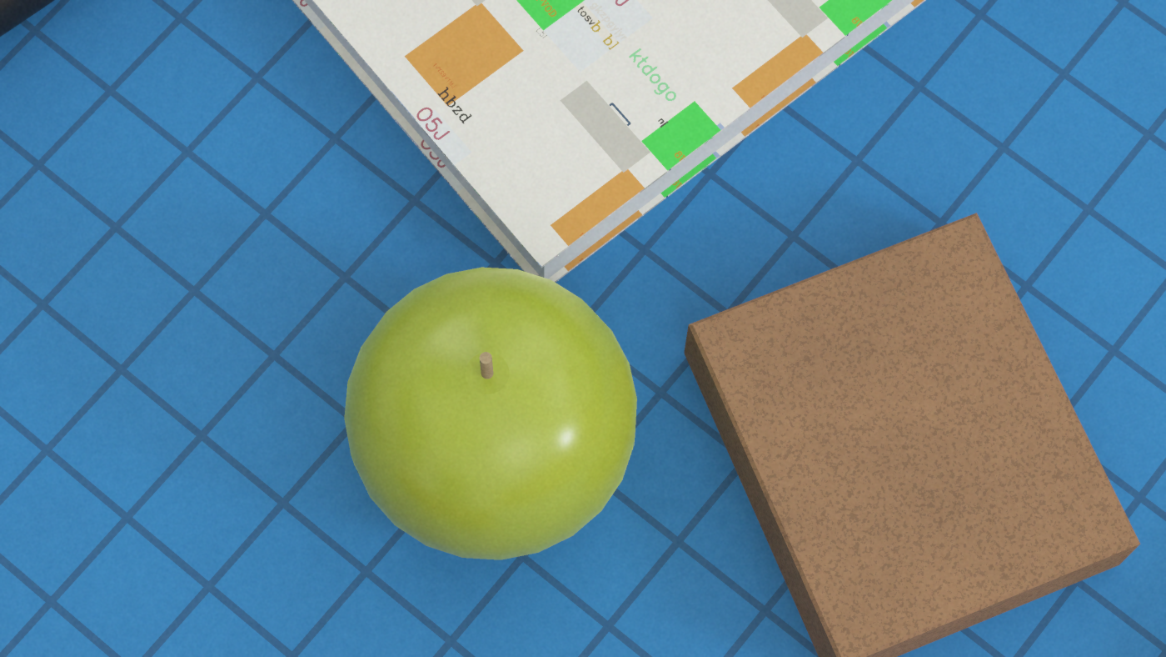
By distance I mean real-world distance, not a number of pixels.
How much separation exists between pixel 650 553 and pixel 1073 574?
93 mm

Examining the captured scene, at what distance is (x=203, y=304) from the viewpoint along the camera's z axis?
0.544 meters

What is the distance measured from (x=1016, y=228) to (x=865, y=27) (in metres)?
0.060

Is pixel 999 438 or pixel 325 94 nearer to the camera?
pixel 999 438

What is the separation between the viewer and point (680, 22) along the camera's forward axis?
1.800ft

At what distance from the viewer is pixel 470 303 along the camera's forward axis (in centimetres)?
48.7

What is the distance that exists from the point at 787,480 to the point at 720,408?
0.024 metres

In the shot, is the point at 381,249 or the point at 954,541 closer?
the point at 954,541

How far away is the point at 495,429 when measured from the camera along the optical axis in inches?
18.77

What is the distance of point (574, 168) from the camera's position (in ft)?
1.761

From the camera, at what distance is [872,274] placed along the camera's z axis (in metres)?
0.524

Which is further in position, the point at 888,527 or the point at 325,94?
the point at 325,94

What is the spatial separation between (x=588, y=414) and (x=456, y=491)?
0.031 m

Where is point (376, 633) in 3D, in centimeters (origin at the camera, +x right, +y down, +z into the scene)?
(-4.5, 6.7, 52.0)

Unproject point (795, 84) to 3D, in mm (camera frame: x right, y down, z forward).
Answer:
(50, -58, 558)

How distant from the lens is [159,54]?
22.21 inches

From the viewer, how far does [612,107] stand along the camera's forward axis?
54.1cm

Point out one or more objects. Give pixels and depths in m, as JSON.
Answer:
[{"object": "box", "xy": [907, 444], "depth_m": 0.512}]
